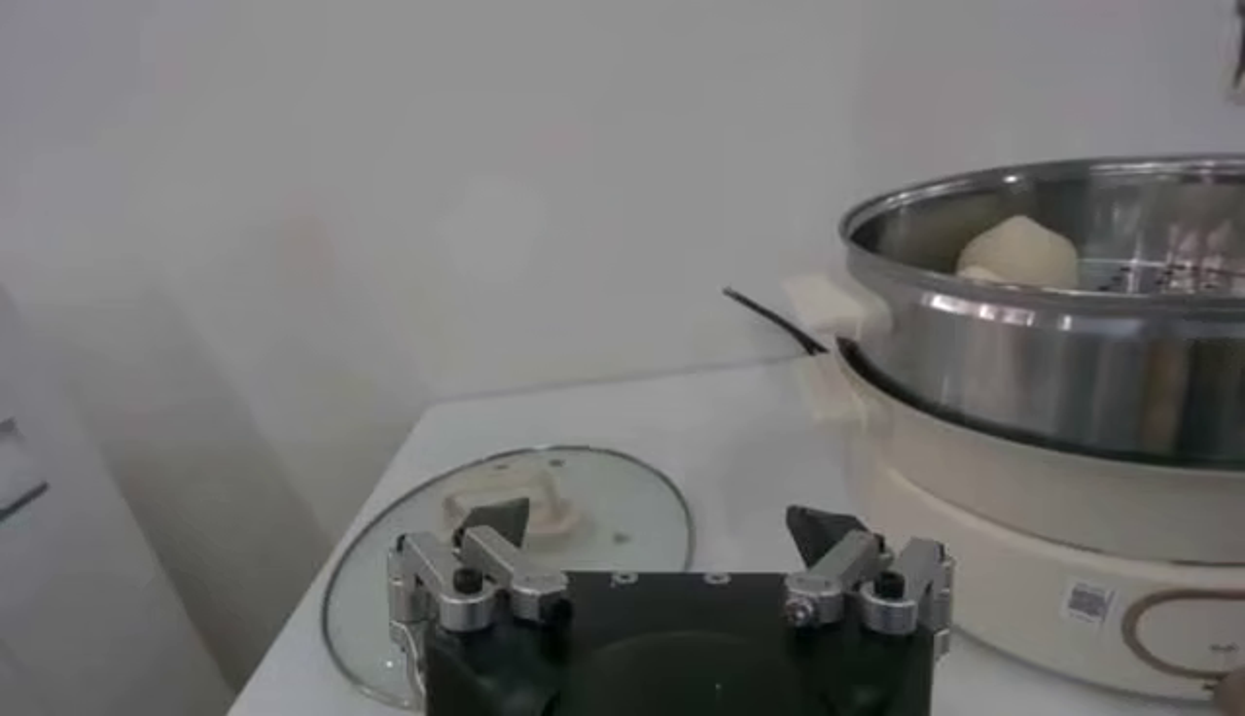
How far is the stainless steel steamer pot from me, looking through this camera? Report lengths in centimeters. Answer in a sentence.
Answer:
The range from the camera to the stainless steel steamer pot is 25.2 centimetres.
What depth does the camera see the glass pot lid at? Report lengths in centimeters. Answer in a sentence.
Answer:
The distance between the lens and the glass pot lid is 51.9 centimetres.
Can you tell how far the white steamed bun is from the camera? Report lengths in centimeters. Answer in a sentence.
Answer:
From where the picture was taken, the white steamed bun is about 41.4 centimetres away.
